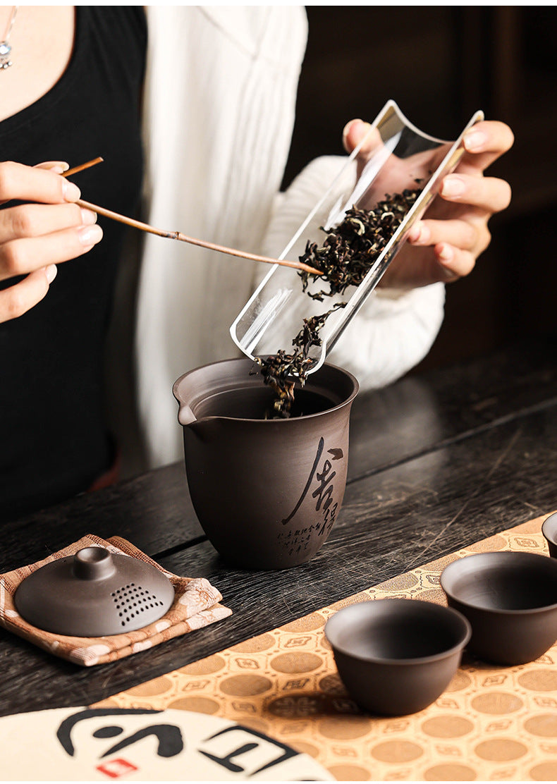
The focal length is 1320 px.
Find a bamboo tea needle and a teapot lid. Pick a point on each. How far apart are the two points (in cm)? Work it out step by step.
Bamboo tea needle: pixel (178, 233), depth ≈ 64.7 cm
Teapot lid: pixel (94, 595), depth ≈ 60.0 cm
Difference in the image plane ≈ 17.4 cm
Depth difference = 64.7 - 60.0 = 4.7 cm
Straight-line distance = sqrt(difference in the image plane^2 + depth difference^2) = sqrt(17.4^2 + 4.7^2) = 18.0 cm
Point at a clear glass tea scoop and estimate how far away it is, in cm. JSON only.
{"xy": [371, 186], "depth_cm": 78.4}
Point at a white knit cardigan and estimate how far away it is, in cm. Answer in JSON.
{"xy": [235, 206], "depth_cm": 99.8}
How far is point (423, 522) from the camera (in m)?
0.713
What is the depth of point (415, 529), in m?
0.704
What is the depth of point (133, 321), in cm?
103.5
